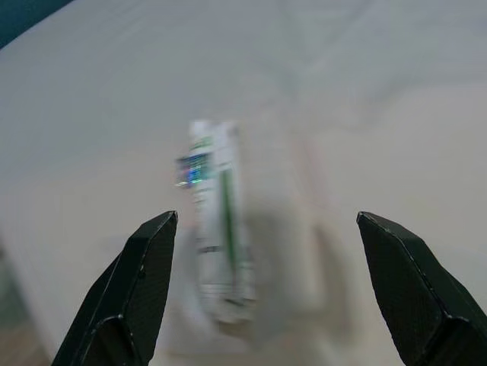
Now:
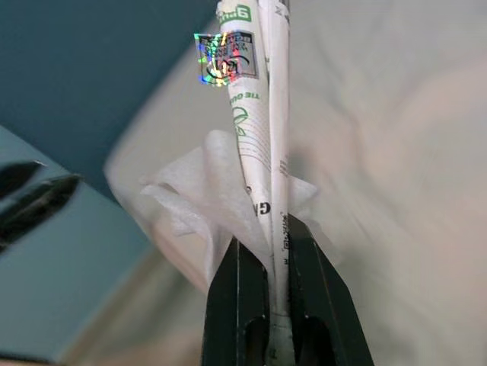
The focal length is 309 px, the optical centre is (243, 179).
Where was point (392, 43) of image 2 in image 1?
[430, 48]
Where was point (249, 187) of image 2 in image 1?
moved
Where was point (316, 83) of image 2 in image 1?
[319, 65]
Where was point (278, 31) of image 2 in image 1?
moved
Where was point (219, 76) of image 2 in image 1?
moved
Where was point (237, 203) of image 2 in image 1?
moved
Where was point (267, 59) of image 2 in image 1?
moved
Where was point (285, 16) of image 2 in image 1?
moved
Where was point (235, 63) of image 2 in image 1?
moved
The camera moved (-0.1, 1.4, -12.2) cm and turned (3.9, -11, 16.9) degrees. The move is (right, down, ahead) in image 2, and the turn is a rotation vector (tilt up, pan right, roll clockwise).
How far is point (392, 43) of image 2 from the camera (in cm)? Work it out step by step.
In image 1: (430, 48)
Lens distortion: small
Without the rotation = (430, 48) rotated by (-3.9, 11, -16.9) degrees = (462, -6)
Parallax in x = 462 - 392 = 70 px
Pixels from centre = 462 - 243 = 219 px
Depth = (focal length * move right - pixels from centre * move ahead) / parallax = (309 * (-0.1) - 219 * (-12.2)) / 70 = (-30.9 - (-2671.8)) / 70 = 2640.9 / 70 = 37.7 cm
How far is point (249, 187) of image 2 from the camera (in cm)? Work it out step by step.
In image 1: it moved, so can't triangulate
Estimated depth ≈ 9.3 cm
